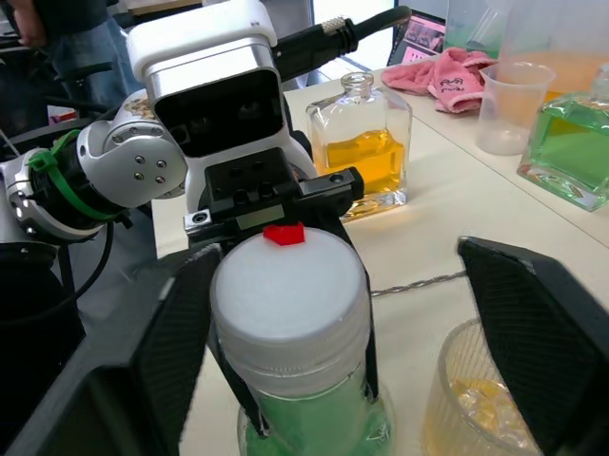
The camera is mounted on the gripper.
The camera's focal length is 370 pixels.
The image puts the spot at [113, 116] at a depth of 241 millimeters.
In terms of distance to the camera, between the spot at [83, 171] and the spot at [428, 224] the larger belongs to the spot at [428, 224].
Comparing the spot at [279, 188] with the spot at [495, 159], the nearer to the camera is the spot at [279, 188].
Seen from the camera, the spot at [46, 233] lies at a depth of 239 millimeters.
